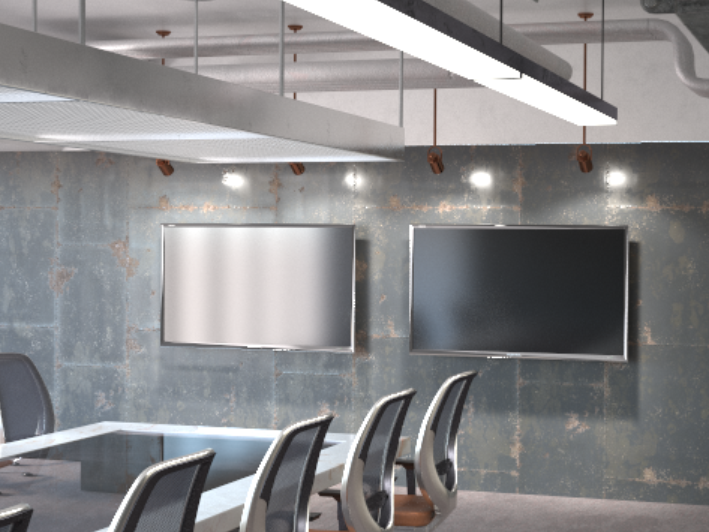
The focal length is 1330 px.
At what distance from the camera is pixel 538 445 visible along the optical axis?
31.2ft

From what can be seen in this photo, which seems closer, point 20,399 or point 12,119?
point 12,119

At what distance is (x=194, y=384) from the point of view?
34.6 ft

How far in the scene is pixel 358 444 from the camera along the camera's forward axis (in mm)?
5683

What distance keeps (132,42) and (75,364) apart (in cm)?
298

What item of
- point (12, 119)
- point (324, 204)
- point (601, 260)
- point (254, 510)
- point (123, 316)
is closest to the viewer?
point (254, 510)

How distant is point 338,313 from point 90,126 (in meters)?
4.16

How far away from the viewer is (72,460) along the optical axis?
6564 mm

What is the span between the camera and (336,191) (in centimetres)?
1009

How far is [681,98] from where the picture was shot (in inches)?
359

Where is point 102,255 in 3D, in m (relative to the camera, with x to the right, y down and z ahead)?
(-1.99, -0.08, 10.85)

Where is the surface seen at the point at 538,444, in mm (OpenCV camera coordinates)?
(1331, 1290, 9524)

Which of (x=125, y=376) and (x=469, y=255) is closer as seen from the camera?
(x=469, y=255)

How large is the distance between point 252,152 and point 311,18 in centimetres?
199

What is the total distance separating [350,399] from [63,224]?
281cm

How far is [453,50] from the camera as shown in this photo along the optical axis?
14.6ft

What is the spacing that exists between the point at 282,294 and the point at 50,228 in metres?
2.17

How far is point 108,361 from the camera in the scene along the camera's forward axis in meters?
10.8

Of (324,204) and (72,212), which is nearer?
(324,204)

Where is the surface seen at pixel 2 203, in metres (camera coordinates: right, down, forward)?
(-2.86, -0.51, 11.19)

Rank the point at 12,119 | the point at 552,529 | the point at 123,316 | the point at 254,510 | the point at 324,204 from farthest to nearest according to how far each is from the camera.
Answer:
the point at 123,316, the point at 324,204, the point at 552,529, the point at 12,119, the point at 254,510

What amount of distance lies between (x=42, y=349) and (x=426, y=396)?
329 cm

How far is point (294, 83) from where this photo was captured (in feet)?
27.3
